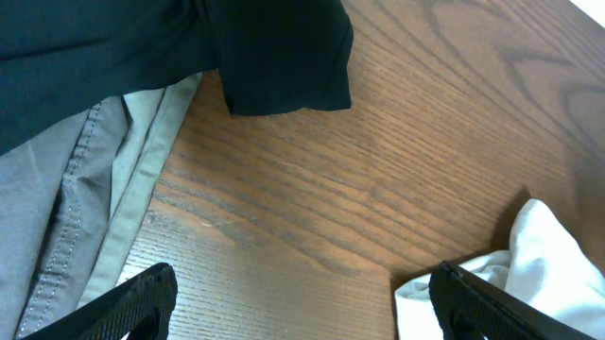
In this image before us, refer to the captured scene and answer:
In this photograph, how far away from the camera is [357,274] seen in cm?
25.6

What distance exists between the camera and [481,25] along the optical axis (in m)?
0.300

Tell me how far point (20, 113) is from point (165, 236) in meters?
0.104

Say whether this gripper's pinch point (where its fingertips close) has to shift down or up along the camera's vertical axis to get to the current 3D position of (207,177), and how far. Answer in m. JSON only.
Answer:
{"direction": "up", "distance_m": 0.029}

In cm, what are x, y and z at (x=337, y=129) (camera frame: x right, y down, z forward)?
(2.6, -3.3, 24.9)

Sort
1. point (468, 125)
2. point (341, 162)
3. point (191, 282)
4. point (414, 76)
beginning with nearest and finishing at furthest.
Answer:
point (191, 282)
point (341, 162)
point (414, 76)
point (468, 125)

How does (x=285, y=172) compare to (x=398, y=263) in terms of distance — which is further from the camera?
(x=398, y=263)

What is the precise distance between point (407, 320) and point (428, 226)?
0.274 ft

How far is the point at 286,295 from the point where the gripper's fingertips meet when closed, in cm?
15.5

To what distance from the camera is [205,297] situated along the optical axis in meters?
0.217

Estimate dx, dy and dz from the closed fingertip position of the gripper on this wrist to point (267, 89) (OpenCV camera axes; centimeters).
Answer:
(-2.4, -8.8, 11.0)

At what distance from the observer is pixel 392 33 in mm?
266

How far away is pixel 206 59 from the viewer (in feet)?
0.639

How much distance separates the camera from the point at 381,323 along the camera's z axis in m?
0.264

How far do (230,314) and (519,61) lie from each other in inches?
14.43

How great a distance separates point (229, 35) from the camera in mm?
186

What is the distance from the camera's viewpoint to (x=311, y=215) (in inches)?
9.54

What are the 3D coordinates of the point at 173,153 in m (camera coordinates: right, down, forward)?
(-0.090, -0.012, 0.208)

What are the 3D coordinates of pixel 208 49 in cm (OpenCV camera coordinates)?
(-6.1, -7.6, 19.3)

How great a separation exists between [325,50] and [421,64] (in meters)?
0.110

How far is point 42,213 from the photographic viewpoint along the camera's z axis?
6.28 inches

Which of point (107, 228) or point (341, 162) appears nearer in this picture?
point (107, 228)

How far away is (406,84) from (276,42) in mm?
130

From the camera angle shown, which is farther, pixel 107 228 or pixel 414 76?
pixel 414 76

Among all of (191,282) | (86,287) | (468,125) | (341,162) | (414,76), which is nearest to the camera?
(86,287)

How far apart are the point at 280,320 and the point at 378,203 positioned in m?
0.123

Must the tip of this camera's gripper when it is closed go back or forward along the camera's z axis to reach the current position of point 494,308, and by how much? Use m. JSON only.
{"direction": "back", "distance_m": 0.029}
